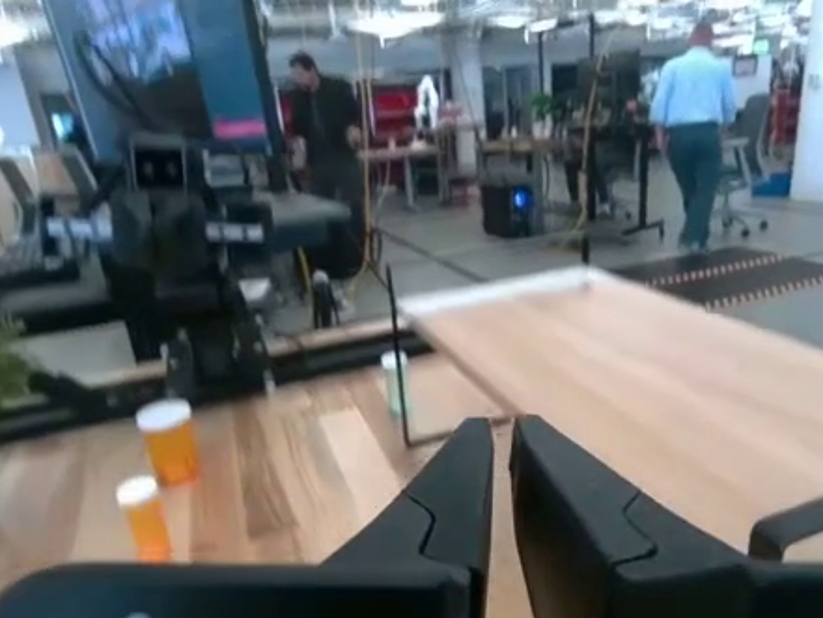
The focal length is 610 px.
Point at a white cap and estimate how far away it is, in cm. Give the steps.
Location: (165, 413)
Edge pixels: (136, 420), (191, 410)
Size in pixels = √((191 − 136)² + (420 − 410)²) = 56 px
Actual size ≈ 4.8 cm
Depth = focal length × actual size / size in pixels = 610 × 4.8 / 56 = 52.3 cm
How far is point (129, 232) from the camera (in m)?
0.49
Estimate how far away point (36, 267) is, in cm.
104.8
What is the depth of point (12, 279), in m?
1.03
